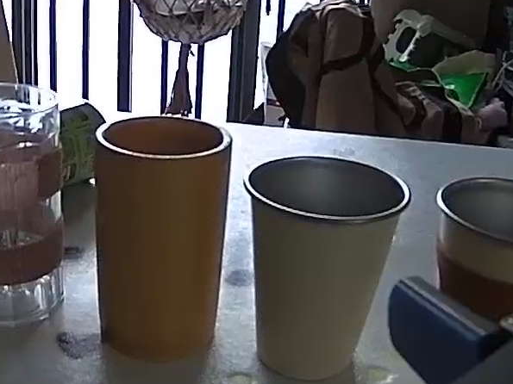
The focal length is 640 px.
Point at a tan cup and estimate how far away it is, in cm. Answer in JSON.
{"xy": [160, 170], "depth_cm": 30.4}
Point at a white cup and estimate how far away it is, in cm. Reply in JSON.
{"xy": [328, 306], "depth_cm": 30.2}
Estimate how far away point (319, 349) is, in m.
0.313
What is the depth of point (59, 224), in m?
0.368
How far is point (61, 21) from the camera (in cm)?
232.2
